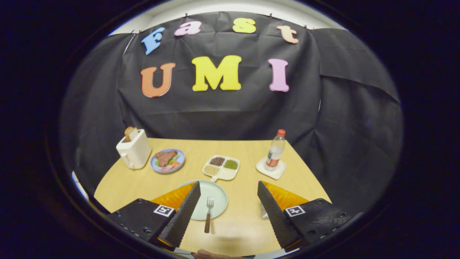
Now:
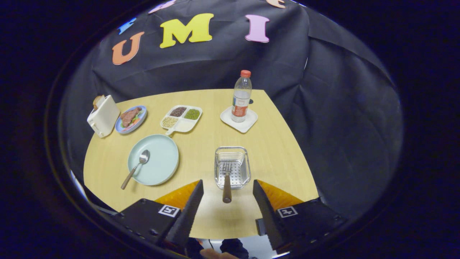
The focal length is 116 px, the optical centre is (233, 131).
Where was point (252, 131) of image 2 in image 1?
[282, 177]
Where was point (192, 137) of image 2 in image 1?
[234, 183]
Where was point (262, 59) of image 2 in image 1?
[283, 107]
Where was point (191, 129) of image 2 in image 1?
[233, 177]
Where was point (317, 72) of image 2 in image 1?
[328, 114]
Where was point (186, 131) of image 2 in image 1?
[229, 179]
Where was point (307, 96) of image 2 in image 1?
[321, 138]
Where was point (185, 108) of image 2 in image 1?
[223, 159]
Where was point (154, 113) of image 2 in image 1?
[192, 159]
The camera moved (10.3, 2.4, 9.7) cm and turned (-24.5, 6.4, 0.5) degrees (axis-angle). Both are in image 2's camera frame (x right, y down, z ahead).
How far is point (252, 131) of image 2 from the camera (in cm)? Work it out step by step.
Same point in image 1: (282, 177)
Lens distortion: too large to triangulate
Depth by eye ≈ 43.5 cm
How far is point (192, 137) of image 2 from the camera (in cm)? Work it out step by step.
Same point in image 1: (234, 183)
Lens distortion: too large to triangulate
Depth by eye ≈ 40.1 cm
